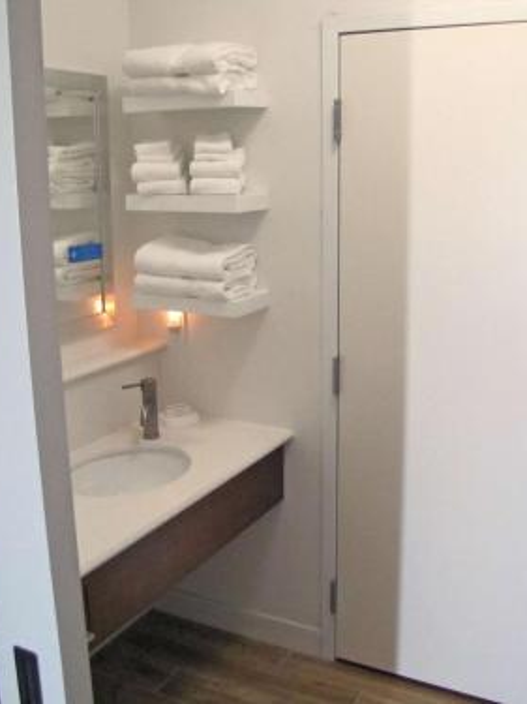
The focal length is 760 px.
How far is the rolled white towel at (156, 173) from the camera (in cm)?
238.3
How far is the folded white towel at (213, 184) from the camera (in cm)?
234.4
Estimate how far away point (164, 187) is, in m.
2.39
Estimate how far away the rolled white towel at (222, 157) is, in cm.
234.6
